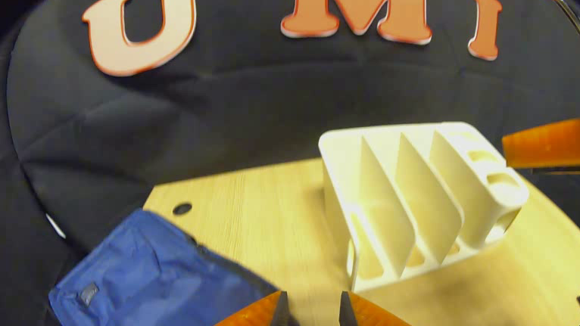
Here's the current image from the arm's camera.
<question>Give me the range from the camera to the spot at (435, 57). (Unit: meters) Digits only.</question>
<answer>0.496</answer>
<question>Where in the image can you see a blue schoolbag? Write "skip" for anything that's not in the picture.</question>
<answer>(150, 291)</answer>
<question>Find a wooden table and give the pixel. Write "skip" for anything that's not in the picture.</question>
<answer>(271, 215)</answer>
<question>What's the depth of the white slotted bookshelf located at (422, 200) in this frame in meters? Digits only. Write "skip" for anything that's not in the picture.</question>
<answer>0.391</answer>
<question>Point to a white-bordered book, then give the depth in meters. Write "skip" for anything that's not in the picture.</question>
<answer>skip</answer>
